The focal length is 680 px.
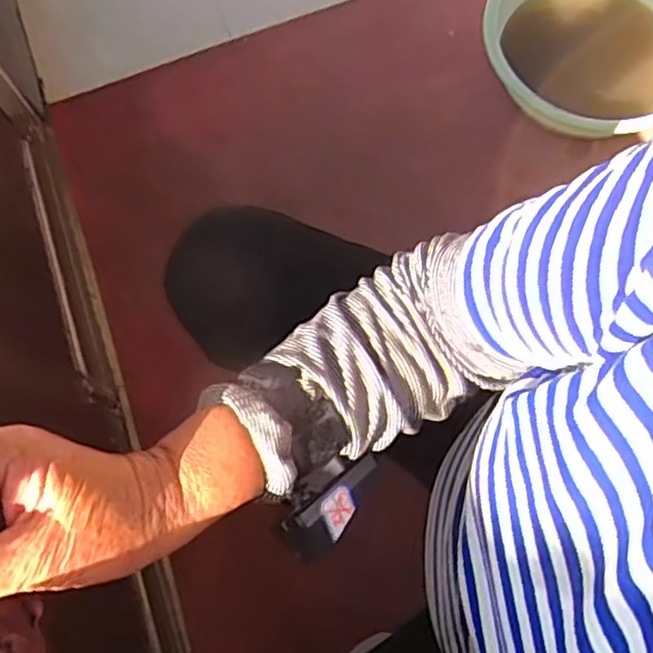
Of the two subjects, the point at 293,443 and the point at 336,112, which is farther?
the point at 336,112

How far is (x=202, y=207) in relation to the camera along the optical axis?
110.2cm

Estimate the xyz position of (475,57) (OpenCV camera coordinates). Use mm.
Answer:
(270, -489, 1225)

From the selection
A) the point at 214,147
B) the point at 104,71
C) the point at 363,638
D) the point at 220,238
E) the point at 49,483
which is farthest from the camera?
the point at 104,71

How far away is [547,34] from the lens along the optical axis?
1205 millimetres

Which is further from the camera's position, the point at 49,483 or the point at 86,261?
the point at 86,261

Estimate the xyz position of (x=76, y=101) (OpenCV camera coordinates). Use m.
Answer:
(-0.432, -0.389, 1.169)

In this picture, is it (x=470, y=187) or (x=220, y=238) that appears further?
(x=470, y=187)

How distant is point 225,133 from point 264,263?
598mm

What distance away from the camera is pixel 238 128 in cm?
116.4

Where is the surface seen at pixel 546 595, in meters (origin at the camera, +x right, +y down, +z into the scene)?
(0.105, 0.128, 0.327)

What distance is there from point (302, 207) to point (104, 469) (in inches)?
35.56

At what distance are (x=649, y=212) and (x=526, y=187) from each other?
0.943 metres

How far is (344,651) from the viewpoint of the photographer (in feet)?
3.113

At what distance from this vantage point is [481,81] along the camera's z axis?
48.04 inches

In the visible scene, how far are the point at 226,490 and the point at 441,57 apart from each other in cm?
109.5

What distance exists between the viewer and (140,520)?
1.037ft

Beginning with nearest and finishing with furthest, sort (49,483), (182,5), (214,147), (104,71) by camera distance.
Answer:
(49,483) < (214,147) < (182,5) < (104,71)

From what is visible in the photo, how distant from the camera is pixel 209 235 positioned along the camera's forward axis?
0.603m

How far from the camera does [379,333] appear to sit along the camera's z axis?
1.277ft

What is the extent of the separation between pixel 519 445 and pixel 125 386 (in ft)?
2.763

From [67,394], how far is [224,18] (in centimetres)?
103.8

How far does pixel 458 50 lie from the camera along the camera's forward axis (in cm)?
123.0
